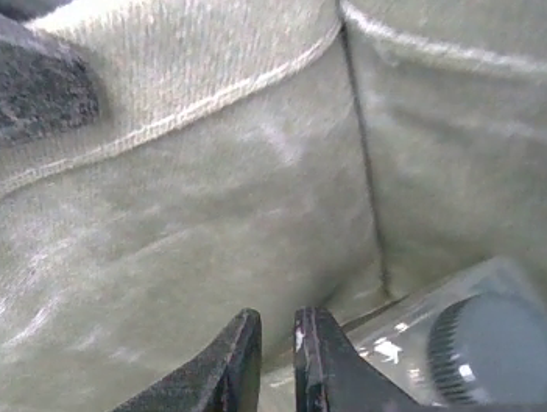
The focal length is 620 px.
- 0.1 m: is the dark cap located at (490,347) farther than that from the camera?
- Yes.
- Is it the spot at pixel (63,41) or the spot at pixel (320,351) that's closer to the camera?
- The spot at pixel (63,41).
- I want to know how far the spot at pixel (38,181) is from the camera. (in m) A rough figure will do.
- Approx. 0.11 m.
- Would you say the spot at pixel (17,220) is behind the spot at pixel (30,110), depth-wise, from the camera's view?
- Yes.
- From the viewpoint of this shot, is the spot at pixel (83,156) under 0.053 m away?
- No.
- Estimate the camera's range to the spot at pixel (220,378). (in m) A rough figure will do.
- Approx. 0.10 m.
